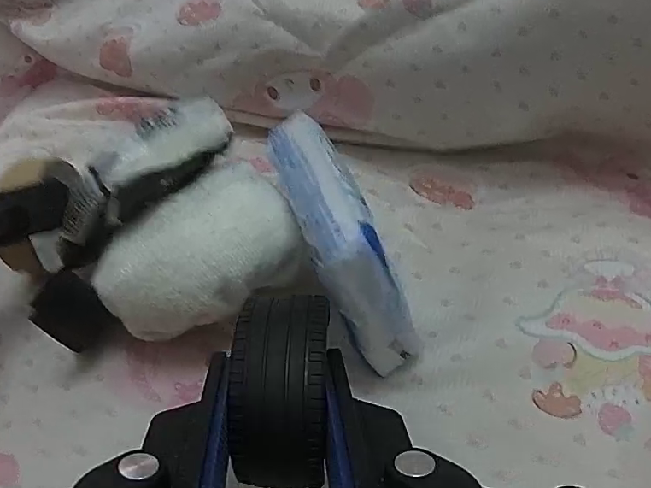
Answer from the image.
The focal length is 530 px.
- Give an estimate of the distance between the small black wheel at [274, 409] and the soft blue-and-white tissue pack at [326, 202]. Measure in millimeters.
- I get 55mm.
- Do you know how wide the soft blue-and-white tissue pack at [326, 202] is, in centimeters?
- It's about 1.7cm across.
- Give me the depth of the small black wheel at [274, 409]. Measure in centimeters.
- The small black wheel at [274, 409] sits about 10.3cm away.
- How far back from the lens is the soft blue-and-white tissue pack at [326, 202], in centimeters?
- Depth: 13.4cm.
